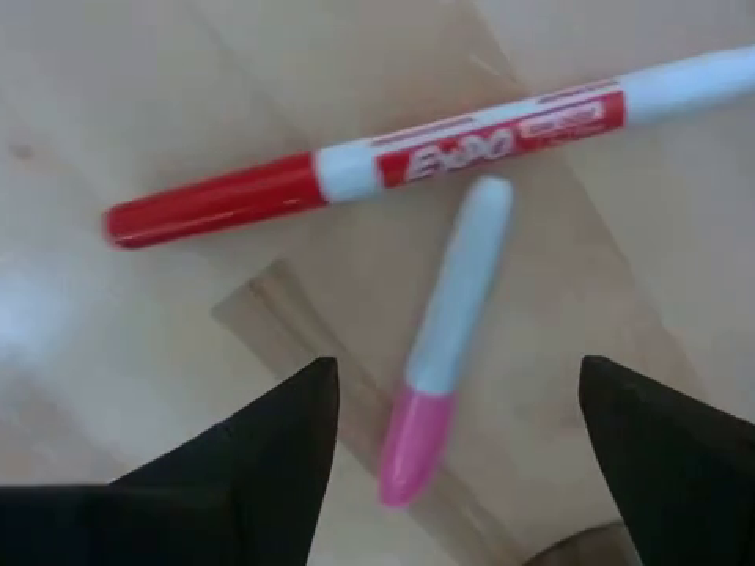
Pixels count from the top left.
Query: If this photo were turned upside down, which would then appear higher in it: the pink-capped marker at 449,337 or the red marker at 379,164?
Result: the pink-capped marker
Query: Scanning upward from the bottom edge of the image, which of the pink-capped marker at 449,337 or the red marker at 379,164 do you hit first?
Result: the pink-capped marker
